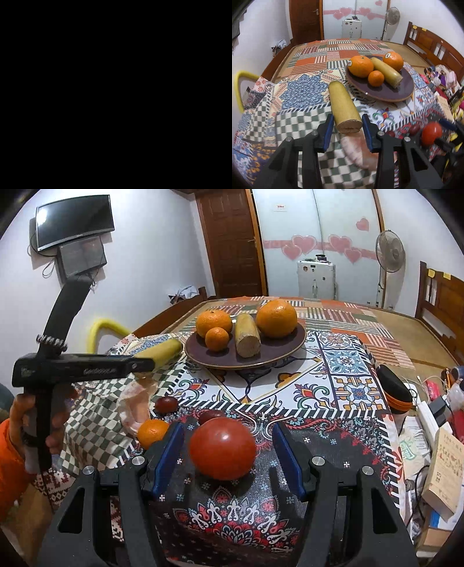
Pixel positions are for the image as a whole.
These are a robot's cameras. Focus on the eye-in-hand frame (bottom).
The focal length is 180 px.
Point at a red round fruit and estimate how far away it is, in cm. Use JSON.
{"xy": [222, 448], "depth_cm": 10.7}
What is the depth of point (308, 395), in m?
0.187
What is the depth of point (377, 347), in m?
0.544
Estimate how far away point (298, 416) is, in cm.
16.9
